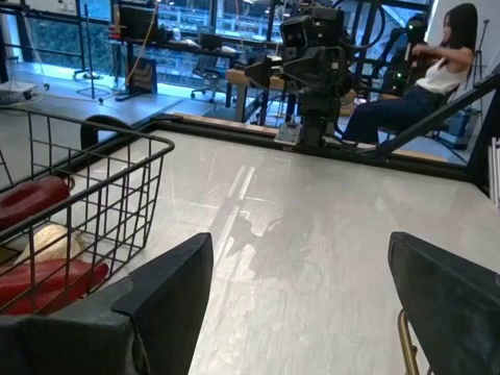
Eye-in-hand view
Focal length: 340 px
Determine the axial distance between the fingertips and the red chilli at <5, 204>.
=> 19.8 cm
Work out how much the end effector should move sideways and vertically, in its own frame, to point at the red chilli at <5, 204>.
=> left 26.4 cm, then down 6.6 cm
